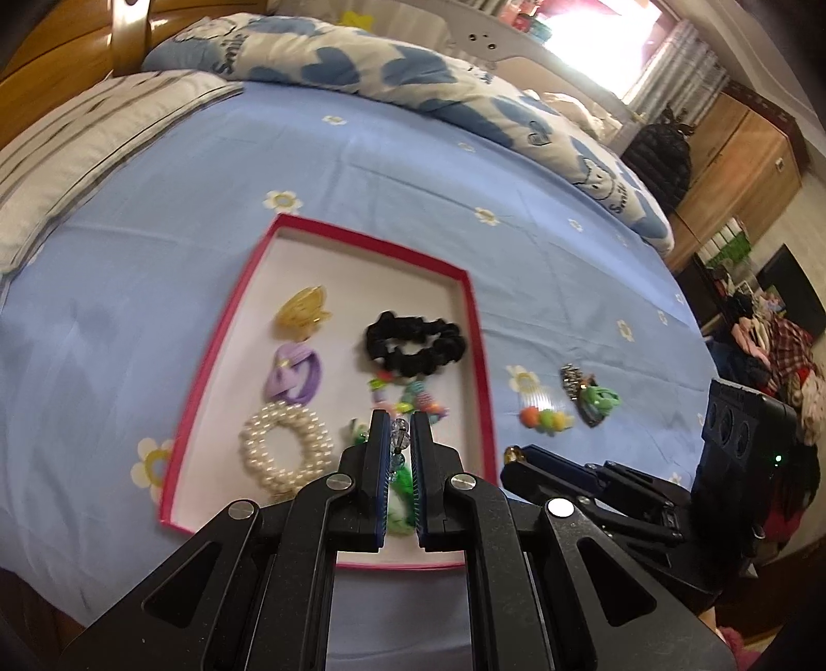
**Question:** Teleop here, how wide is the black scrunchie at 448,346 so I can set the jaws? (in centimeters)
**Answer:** 8.4 centimeters.

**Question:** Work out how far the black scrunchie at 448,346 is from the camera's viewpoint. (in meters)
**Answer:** 0.267 meters.

